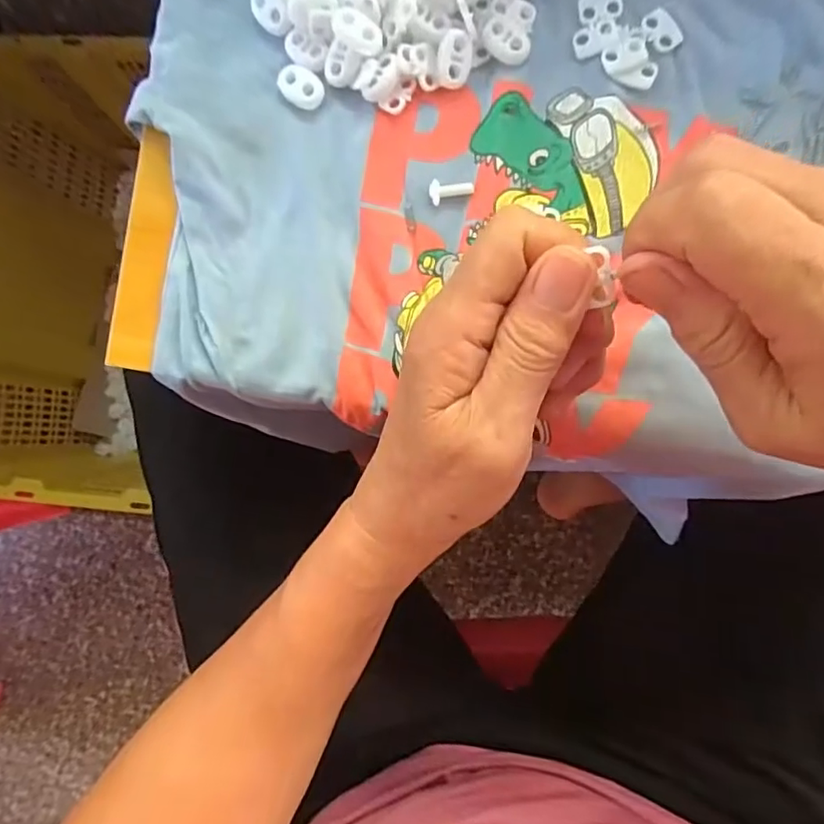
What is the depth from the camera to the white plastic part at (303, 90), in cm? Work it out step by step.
Edge pixels: (279, 72), (322, 102)
Real size parallel to the image plane ≈ 2.4 cm
Size in the image = √((322 − 279)² + (102 − 72)²) = 52 px
Focal length ≈ 580 px
Distance = focal length × real size ÷ size in the image = 580 × 2.4 ÷ 52 = 26.8 cm
